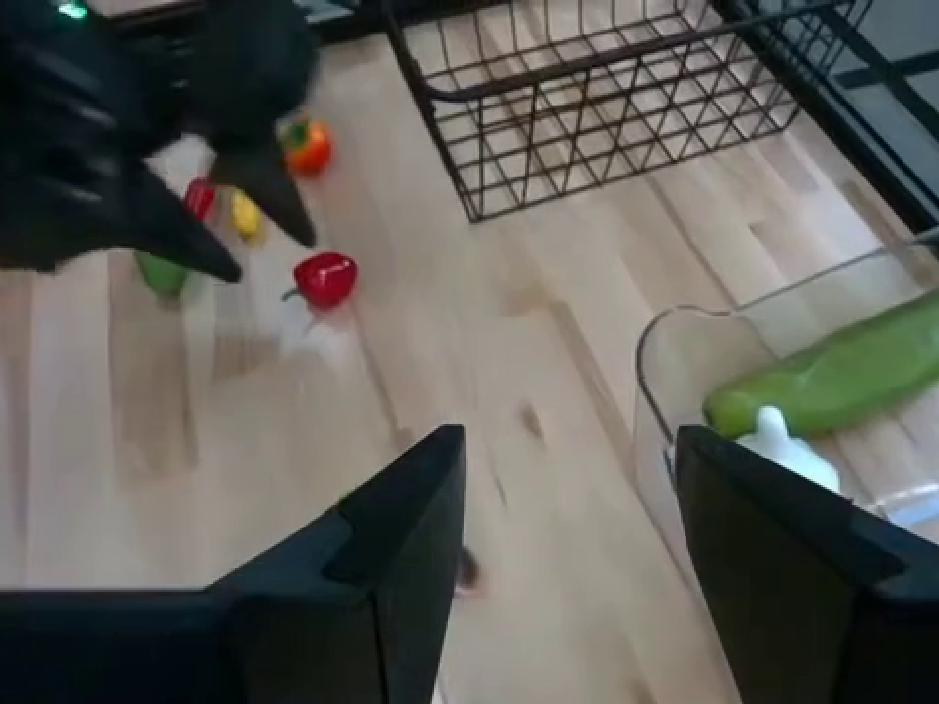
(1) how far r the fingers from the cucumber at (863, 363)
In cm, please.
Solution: 25.2 cm.
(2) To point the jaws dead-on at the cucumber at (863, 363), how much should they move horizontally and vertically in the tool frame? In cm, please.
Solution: 15.2 cm to the right / 5.8 cm down.
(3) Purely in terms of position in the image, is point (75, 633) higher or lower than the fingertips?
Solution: Lower.
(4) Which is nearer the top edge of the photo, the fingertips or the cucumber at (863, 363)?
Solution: The cucumber at (863, 363).
